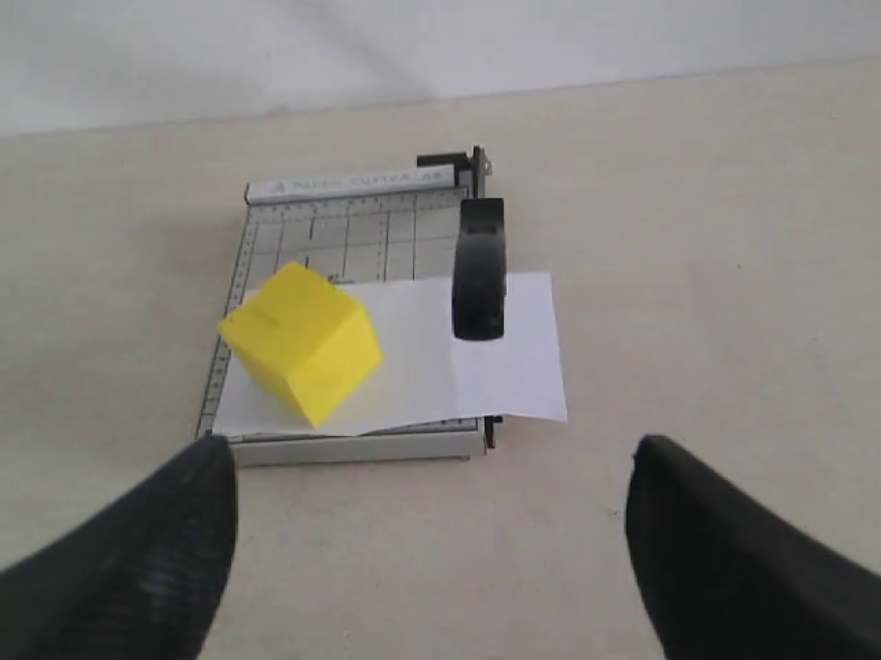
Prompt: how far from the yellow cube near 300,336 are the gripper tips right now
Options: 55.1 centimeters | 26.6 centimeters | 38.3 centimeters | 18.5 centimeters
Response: 26.6 centimeters

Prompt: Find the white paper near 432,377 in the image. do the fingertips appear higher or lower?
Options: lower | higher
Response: lower

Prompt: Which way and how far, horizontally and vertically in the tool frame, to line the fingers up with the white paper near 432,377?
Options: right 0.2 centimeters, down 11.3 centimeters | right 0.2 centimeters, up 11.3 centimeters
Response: right 0.2 centimeters, down 11.3 centimeters

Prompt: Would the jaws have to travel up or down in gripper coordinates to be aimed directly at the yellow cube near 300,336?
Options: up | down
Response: down

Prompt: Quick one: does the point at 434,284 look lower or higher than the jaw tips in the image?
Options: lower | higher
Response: higher

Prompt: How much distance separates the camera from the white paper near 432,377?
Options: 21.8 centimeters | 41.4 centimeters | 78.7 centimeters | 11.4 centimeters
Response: 41.4 centimeters

